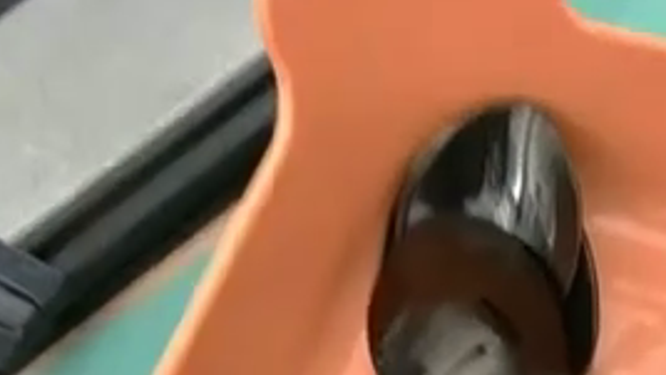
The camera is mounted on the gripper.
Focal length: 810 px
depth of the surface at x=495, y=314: 146 millimetres.
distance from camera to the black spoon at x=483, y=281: 149 millimetres.
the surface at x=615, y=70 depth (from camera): 158 millimetres.
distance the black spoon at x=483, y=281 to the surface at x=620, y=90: 49 millimetres.
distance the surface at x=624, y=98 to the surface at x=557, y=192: 24 millimetres.
